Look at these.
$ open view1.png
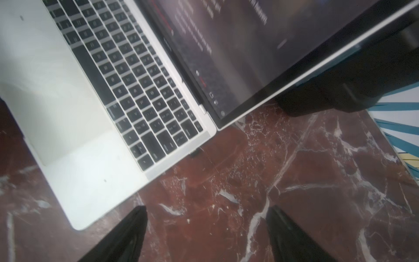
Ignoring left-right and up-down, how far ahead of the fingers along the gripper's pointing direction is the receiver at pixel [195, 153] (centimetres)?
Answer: 12.5 cm
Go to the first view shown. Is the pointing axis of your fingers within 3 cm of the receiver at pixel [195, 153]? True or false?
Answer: false
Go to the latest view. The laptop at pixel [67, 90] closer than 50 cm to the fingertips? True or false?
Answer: true
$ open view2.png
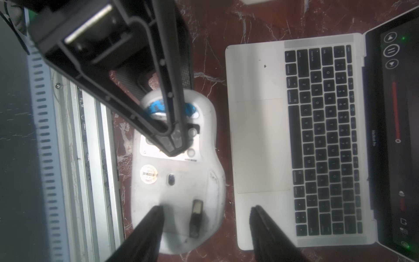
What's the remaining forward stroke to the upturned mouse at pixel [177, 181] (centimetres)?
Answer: 0.8 cm
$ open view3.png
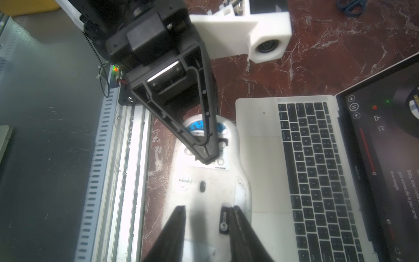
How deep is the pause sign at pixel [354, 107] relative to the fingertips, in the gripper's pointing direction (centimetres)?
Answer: 21.0 cm
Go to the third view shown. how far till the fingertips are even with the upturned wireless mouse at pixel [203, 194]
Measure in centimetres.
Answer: 1.3 cm
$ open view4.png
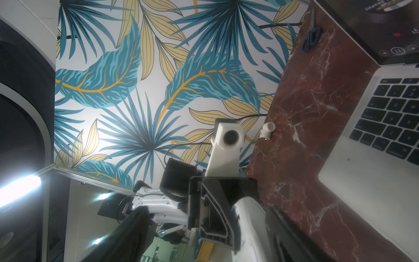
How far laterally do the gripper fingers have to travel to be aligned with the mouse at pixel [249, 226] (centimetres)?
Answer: 3.3 cm to the right
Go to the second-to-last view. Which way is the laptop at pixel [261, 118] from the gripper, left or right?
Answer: right
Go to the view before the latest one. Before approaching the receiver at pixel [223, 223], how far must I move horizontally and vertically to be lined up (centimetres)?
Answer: 1.2 cm to the right, 0.9 cm down
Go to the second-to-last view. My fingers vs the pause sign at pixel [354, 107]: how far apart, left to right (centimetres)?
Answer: 28.4 cm to the right
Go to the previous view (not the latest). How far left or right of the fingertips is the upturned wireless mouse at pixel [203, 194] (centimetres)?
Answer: 0.2 cm to the left
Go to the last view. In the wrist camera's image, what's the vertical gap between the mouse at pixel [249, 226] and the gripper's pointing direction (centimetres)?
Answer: 2.3 cm down
